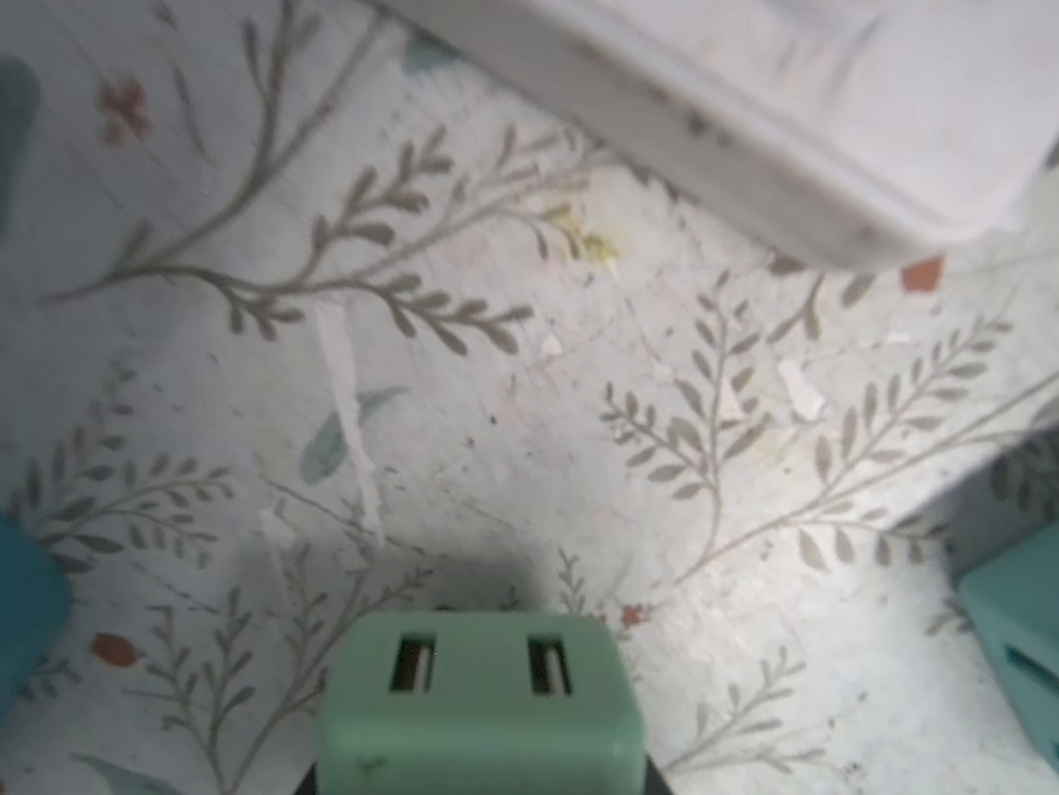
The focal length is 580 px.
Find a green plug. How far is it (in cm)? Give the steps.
Position in the image: (479, 730)
Opposite edges: (317, 786), (643, 786)
Size in the image = 643 − 317 = 326 px
Actual size ≈ 3.9 cm
Depth = focal length × actual size / size in the image = 580 × 3.9 / 326 = 6.9 cm
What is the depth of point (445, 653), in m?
0.080
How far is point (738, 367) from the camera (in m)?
0.096
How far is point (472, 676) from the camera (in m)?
0.076
